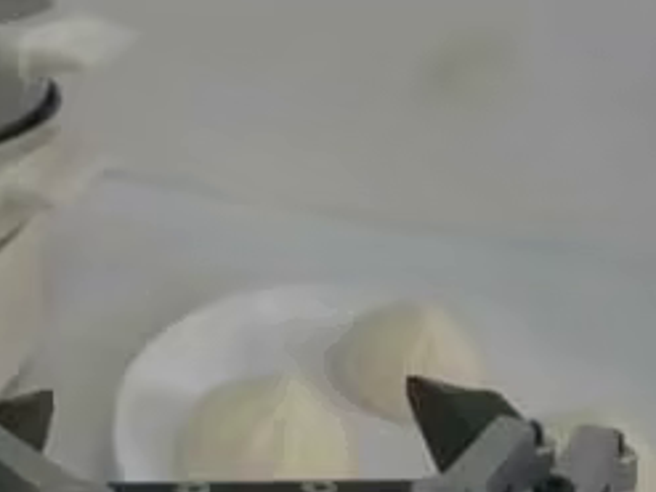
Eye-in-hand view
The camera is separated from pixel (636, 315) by 68.0 cm.
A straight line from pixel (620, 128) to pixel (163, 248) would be 37.4 cm long.
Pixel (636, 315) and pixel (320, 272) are 23.1 cm apart.
